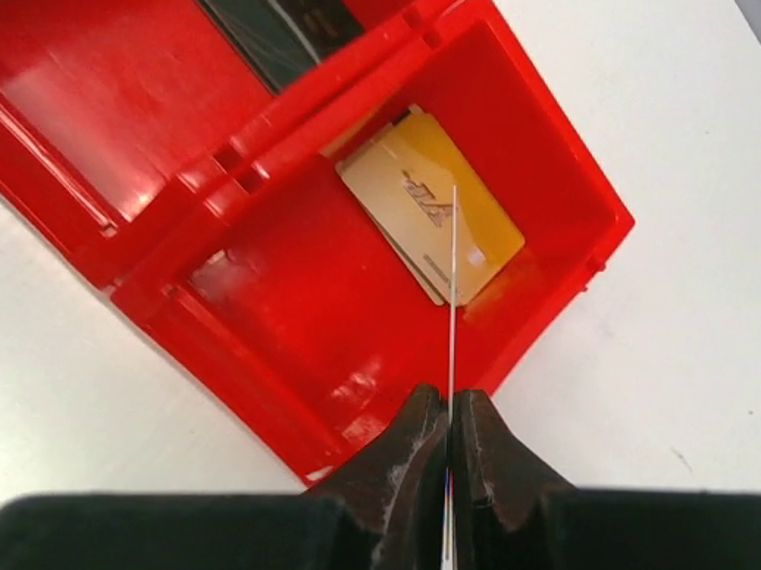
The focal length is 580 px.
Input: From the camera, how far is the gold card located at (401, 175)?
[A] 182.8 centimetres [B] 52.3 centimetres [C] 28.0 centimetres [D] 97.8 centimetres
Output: [C]
